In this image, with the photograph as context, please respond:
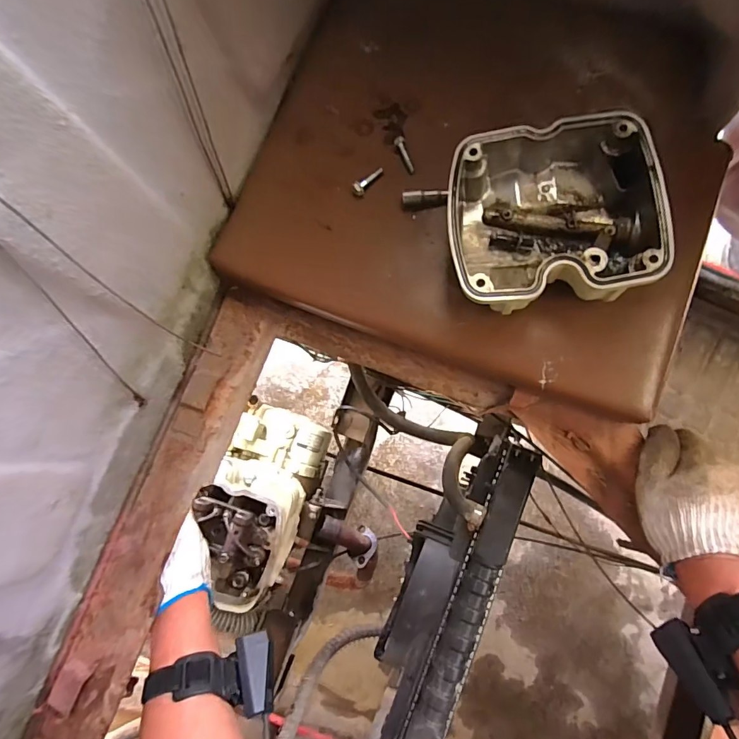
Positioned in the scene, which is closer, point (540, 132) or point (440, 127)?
point (540, 132)

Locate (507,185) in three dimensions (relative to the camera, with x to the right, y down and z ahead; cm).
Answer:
(12.5, -15.8, 37.8)

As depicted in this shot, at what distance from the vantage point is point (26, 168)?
266 mm

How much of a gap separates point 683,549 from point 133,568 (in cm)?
49.9

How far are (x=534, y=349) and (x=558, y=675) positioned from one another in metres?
0.997

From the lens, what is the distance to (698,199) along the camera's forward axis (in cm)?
36.4

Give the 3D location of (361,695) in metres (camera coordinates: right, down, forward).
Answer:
(-0.015, 0.820, 0.989)

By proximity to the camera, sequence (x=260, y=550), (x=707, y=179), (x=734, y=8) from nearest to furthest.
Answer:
(x=734, y=8)
(x=707, y=179)
(x=260, y=550)

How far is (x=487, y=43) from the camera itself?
445mm

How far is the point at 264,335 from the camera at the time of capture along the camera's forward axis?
47.1cm

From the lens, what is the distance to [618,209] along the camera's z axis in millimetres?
353

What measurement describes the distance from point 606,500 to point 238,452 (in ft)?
1.939

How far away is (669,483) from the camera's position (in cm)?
32.3

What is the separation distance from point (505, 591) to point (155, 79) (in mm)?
1119

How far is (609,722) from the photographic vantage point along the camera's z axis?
2.846 ft

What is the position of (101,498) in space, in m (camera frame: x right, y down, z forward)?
(-0.241, 0.123, 0.410)

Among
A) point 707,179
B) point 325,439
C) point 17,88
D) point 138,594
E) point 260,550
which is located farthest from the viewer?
point 325,439

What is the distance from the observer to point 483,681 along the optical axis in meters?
0.953

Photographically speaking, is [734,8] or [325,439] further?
[325,439]

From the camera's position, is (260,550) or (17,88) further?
(260,550)

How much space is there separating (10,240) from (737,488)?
1.731 ft

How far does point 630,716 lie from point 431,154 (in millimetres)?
1239

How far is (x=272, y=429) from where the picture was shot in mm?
775
